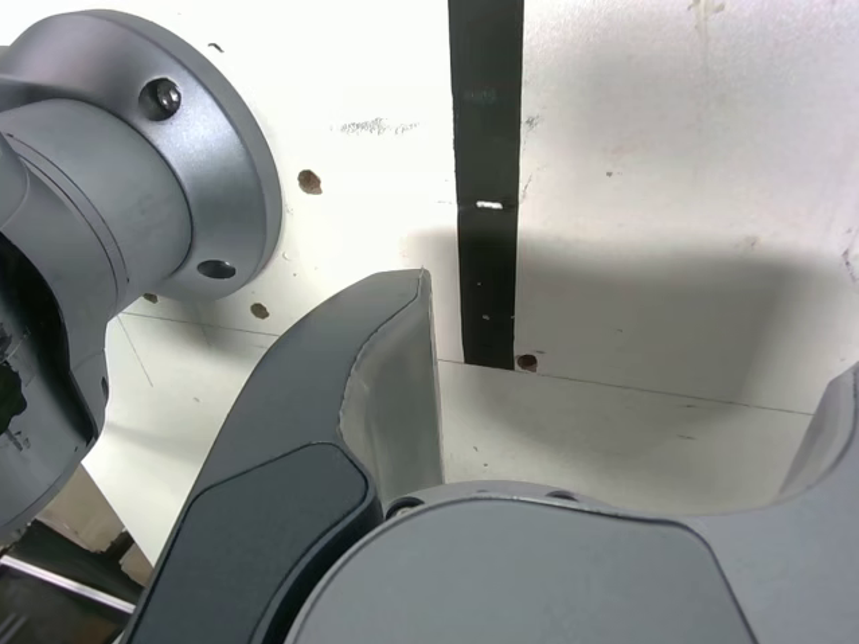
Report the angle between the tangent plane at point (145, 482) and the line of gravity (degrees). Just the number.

90

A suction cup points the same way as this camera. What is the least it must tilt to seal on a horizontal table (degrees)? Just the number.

40

